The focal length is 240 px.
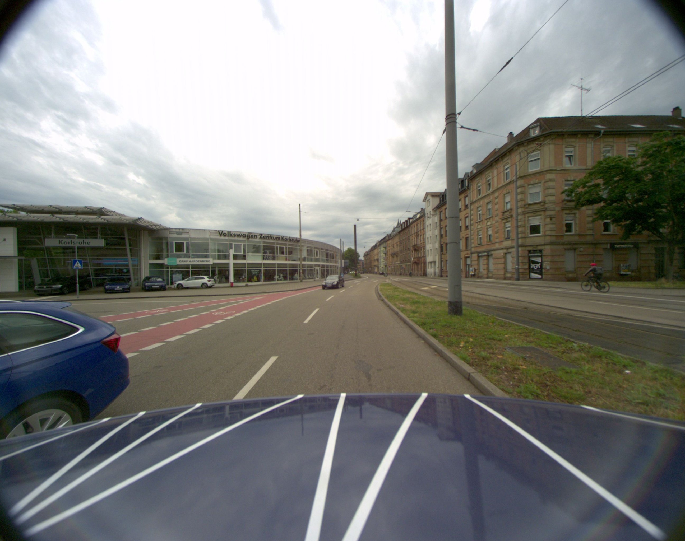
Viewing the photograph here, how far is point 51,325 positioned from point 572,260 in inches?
1392

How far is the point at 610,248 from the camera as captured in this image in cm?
2548

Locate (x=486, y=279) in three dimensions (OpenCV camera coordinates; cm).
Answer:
(1861, 84, 3144)

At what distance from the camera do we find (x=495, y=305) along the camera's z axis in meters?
10.6

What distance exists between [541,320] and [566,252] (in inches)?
981

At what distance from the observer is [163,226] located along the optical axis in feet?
89.5

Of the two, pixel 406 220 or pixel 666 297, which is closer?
pixel 666 297

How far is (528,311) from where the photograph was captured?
914cm

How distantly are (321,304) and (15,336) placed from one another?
10942 mm

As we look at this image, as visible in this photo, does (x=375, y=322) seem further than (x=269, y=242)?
No

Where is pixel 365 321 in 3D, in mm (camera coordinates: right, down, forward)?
(696, 1584, 7834)

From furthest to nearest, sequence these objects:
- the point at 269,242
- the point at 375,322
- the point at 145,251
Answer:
the point at 269,242 → the point at 145,251 → the point at 375,322

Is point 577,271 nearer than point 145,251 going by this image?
Yes

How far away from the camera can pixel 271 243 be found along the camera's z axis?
36.6m

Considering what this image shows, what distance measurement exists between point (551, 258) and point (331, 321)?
2784 centimetres

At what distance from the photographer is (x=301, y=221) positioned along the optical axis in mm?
38246

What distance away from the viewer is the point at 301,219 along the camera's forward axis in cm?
3828

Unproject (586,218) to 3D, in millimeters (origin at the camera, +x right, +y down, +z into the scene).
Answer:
(25256, -5651, 25036)

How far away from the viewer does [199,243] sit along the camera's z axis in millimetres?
33543

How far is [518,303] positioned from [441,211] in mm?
41663

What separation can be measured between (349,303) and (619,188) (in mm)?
21521

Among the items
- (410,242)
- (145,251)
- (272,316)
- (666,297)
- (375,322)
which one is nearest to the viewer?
(375,322)

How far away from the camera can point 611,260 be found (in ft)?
83.5
